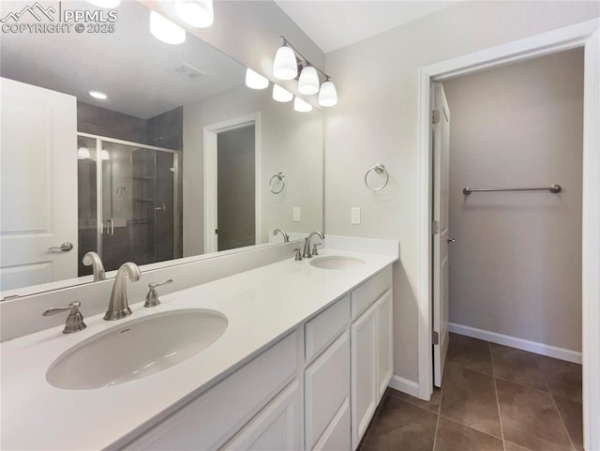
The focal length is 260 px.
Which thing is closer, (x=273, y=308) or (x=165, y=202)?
(x=273, y=308)

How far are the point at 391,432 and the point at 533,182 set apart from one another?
2.10m

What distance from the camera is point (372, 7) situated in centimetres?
152

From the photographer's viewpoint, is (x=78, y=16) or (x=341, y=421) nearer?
(x=78, y=16)

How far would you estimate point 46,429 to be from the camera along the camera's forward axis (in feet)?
1.30

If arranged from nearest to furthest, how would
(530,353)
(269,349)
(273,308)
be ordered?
(269,349)
(273,308)
(530,353)

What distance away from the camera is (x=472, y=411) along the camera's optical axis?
1.51 meters

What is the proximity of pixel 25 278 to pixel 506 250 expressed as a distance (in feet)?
9.56

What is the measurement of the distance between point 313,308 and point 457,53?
1.63 meters

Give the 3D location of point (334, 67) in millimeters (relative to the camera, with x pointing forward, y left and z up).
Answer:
(1937, -254, 1177)

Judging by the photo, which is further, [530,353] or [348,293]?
[530,353]

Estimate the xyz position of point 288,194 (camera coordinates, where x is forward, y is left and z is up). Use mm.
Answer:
(1806, 81, 214)

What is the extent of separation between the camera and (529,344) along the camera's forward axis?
213cm

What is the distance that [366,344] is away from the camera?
129cm

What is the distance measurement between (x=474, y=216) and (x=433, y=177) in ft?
3.31

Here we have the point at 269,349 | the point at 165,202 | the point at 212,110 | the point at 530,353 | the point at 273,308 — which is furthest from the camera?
the point at 530,353

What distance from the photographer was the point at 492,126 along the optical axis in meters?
2.21

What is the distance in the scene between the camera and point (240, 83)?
54.2 inches

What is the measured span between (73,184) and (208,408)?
2.53 ft

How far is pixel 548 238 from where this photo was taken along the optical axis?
2027mm

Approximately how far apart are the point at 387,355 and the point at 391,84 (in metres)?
1.71

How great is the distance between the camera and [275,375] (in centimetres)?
72

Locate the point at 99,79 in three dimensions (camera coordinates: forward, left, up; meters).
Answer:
(0.86, 0.66, 0.48)
